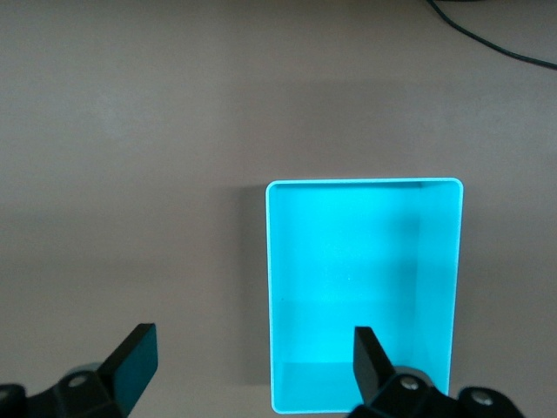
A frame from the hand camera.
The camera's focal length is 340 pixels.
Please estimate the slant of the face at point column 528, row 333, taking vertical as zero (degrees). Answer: About 90°.
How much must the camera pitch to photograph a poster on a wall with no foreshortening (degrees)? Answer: About 82°.
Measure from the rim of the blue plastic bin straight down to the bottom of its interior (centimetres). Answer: About 9.6 cm.
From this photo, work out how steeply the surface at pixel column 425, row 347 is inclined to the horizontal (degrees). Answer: About 86°.
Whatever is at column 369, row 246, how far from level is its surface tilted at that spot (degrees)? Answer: About 0°.
